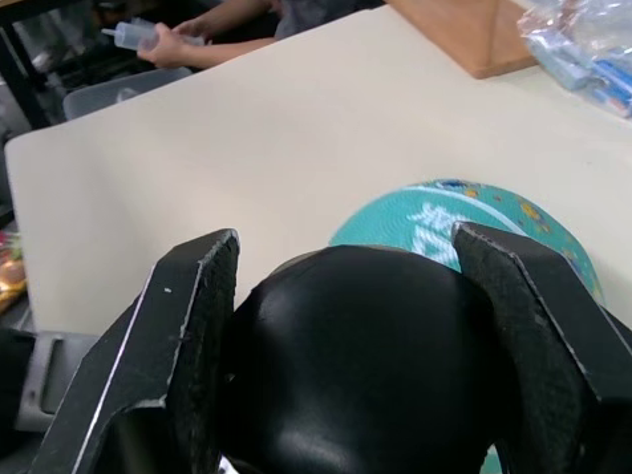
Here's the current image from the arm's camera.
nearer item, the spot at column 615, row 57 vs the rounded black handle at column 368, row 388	The rounded black handle at column 368, row 388
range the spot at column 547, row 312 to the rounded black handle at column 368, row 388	1.0 inches
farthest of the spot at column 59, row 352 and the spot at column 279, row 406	The spot at column 59, row 352
